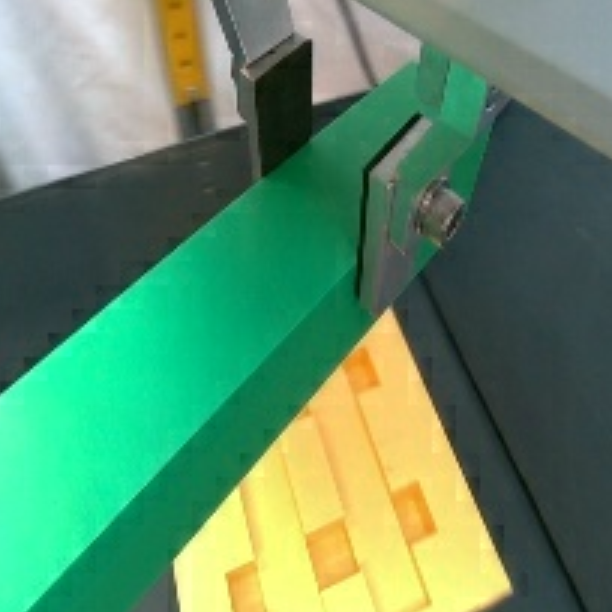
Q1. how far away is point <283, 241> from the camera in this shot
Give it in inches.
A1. 5.7 in.

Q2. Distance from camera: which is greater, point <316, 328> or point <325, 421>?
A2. Point <325, 421>.

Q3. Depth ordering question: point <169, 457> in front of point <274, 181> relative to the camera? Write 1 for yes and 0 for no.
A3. 1

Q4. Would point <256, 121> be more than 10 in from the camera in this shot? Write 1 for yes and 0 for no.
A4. 0

